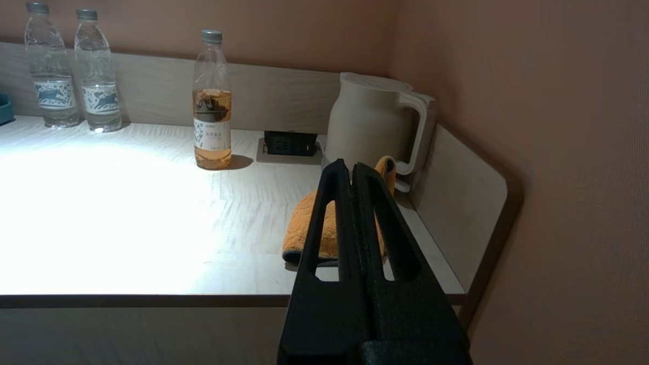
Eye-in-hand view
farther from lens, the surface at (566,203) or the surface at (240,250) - the surface at (240,250)
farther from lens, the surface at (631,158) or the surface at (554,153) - the surface at (554,153)
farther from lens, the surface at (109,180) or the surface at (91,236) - the surface at (109,180)
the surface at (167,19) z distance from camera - 73.4 centimeters
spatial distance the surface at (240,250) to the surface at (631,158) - 40.1 centimeters
